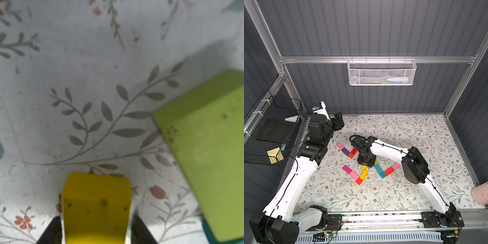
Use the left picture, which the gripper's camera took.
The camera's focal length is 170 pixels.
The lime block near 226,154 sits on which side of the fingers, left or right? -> right
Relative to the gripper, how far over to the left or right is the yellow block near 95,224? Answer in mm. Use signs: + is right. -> -2
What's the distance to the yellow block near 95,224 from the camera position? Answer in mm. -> 76
